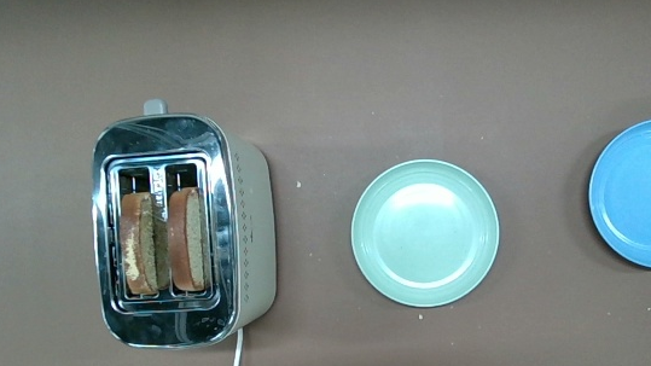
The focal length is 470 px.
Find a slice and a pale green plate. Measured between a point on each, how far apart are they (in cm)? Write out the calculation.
Slice: pixel (185, 205), depth ≈ 45.6 cm
Pale green plate: pixel (424, 231), depth ≈ 64.6 cm
Difference across the image ≈ 25.8 cm
Depth difference = 64.6 - 45.6 = 19.0 cm
Distance = √(difference across the image² + depth difference²) = √(25.8² + 19.0²) = 32.0 cm
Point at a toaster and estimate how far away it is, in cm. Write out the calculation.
Location: (158, 152)
Opposite edges: (176, 113), (191, 346)
Span in the image = √((191 - 176)² + (346 - 113)²) = 233 px
Actual span ≈ 24.6 cm
Distance = focal length · actual span / span in the image = 470 · 24.6 / 233 = 49.6 cm
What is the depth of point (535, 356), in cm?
64.8
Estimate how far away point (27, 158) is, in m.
0.688
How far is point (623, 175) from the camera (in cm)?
62.4
